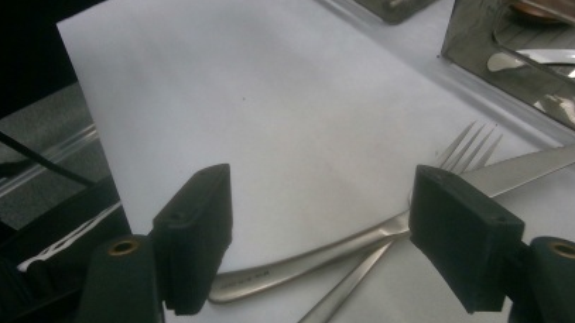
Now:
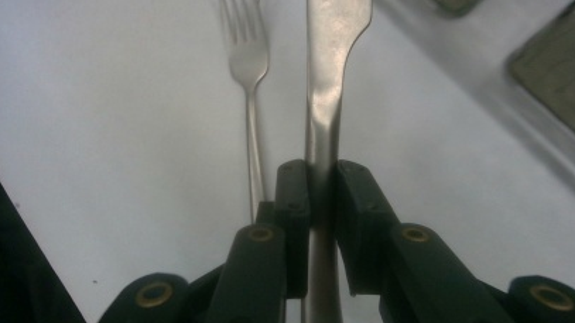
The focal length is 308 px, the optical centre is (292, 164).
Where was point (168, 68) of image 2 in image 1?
[350, 208]
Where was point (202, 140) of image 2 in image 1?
[395, 288]
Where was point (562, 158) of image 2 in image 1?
out of view
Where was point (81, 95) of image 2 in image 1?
[257, 228]
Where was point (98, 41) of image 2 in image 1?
[277, 179]
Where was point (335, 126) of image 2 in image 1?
moved
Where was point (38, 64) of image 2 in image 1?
hidden
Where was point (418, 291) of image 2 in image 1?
on the gripper
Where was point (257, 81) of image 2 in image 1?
hidden
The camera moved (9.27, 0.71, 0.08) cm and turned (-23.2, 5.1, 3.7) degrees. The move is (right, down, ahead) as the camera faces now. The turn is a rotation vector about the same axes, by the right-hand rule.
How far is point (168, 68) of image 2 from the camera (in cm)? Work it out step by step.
Match in image 1: (350, 208)
Lens distortion: small
With the camera's turn undone = (350, 208) rotated by (23.2, -5.1, -3.7) degrees = (321, 78)
Disparity in x = 321 - 168 = 153 px
Pixels from centre = 321 - 292 = 29 px
Depth = (focal length × move right - pixels from centre × move ahead) / disparity = (308 × 9.27 - 29 × 0.08) / 153 = (2855.16 - 2.32) / 153 = 2852.84 / 153 = 18.6 cm
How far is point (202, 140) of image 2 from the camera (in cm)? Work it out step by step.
Match in image 1: (395, 288)
Lens distortion: small
With the camera's turn undone = (395, 288) rotated by (23.2, -5.1, -3.7) degrees = (362, 151)
Disparity in x = 362 - 202 = 160 px
Pixels from centre = 362 - 292 = 70 px
Depth = (focal length × move right - pixels from centre × move ahead) / disparity = (308 × 9.27 - 70 × 0.08) / 160 = (2855.16 - 5.6) / 160 = 2849.56 / 160 = 17.8 cm
